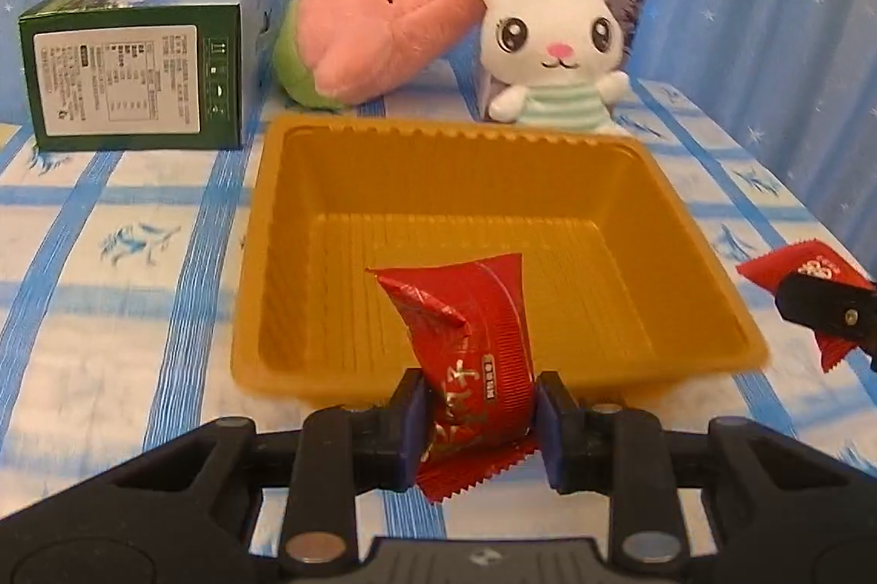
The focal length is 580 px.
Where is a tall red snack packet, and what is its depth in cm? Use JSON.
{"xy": [463, 314], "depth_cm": 14.4}
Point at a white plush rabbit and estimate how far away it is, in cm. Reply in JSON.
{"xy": [548, 44], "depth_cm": 44.6}
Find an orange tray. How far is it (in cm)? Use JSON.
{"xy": [629, 300], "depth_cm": 39.1}
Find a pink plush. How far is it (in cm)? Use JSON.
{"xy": [360, 30], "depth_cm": 46.8}
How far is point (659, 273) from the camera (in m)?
0.372
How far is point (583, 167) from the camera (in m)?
0.421
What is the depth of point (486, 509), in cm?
25.8
